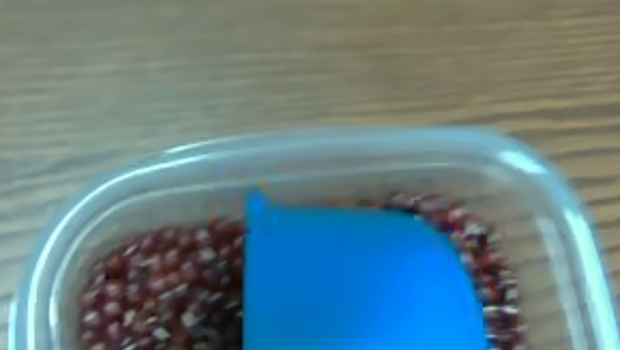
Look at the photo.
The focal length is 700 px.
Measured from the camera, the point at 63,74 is 25.1 centimeters away.
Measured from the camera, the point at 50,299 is 16.3 centimeters away.
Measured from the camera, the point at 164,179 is 18.0 centimeters away.
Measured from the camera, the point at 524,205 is 21.3 centimeters away.
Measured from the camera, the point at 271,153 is 19.1 centimeters away.
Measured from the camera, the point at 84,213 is 16.9 centimeters away.
